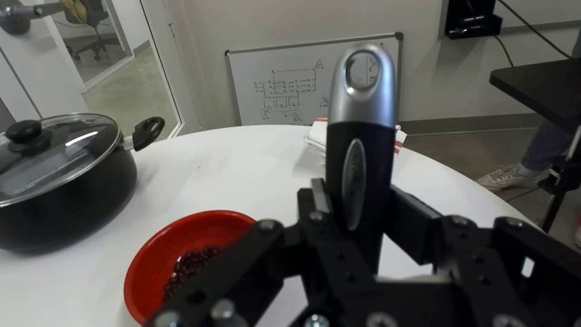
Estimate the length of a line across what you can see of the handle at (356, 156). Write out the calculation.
Physical size ≈ 2.9 cm
Opposite edges: (326, 154), (392, 159)
Apparent size = √((392 - 326)² + (159 - 154)²) = 66 px
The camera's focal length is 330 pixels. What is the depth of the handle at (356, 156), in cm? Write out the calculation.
Depth = focal length · physical size / apparent size = 330 · 2.9 / 66 = 14.5 cm
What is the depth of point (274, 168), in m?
0.605
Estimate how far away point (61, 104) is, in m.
0.983
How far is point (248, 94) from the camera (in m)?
1.980
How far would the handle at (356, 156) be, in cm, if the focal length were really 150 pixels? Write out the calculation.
Depth = focal length · physical size / apparent size = 150 · 2.9 / 66 = 6.6 cm
